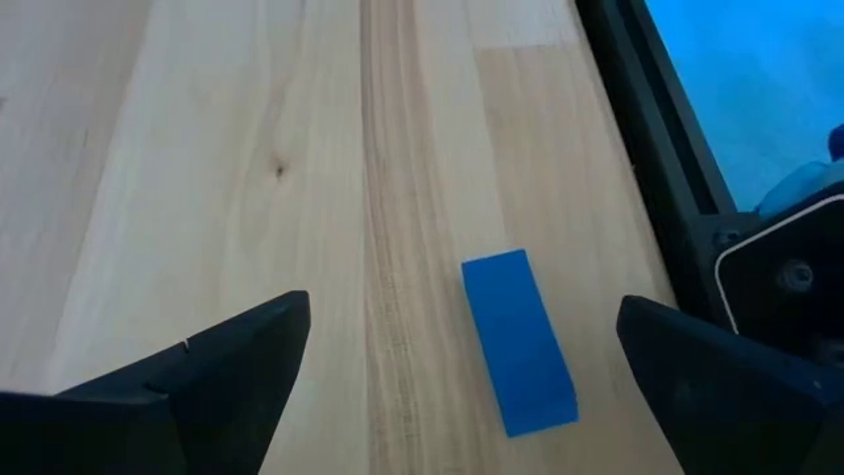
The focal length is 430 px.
the tiny blue eraser overall length:
51 mm
distance from the tiny blue eraser located at (520, 343) to the black frame rail located at (658, 145):
90 mm
width across the tiny blue eraser:
21 mm
the tiny blue eraser distance to camera:
122 mm
